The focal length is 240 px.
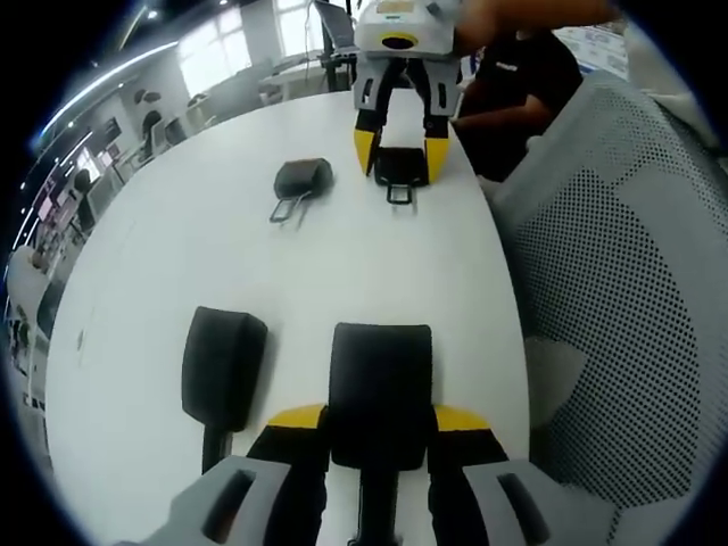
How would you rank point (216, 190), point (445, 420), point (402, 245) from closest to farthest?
point (445, 420), point (402, 245), point (216, 190)

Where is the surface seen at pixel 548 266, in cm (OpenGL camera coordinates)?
(13.7, 1.8, -15.2)

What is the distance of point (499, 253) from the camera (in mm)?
176

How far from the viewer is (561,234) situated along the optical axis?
13.9cm

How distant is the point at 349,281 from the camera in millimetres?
166

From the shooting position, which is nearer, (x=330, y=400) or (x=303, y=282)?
(x=330, y=400)

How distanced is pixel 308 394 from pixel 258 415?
0.04 metres

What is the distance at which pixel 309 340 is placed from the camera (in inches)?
5.75

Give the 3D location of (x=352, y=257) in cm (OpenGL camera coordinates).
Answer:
(-1.5, 2.4, -17.7)

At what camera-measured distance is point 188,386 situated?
0.11 meters

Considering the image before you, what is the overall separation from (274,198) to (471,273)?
0.20 m

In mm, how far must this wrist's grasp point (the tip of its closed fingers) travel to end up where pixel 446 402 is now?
40

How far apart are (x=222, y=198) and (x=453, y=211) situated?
0.26 metres

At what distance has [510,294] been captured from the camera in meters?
0.16

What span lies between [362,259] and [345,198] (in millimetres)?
75

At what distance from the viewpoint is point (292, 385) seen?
13.1cm

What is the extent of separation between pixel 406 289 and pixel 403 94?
1.617 ft

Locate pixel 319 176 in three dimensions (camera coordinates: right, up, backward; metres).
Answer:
(-0.052, 0.108, -0.210)

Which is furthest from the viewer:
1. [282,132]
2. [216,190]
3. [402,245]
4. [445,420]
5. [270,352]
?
[282,132]

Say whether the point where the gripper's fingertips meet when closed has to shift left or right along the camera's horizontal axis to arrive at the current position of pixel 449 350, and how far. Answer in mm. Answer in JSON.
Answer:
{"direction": "right", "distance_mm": 43}

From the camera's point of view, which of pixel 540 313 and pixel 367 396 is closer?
pixel 367 396

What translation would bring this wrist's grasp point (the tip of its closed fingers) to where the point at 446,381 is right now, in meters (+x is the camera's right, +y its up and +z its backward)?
(0.039, 0.005, -0.014)

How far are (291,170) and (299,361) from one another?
0.584 ft

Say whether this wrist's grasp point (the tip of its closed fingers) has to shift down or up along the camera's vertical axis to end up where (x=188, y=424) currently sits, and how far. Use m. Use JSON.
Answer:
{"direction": "down", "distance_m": 0.039}

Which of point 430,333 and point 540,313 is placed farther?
point 540,313

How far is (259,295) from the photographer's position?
16.4 centimetres

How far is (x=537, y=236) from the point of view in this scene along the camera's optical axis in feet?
0.54
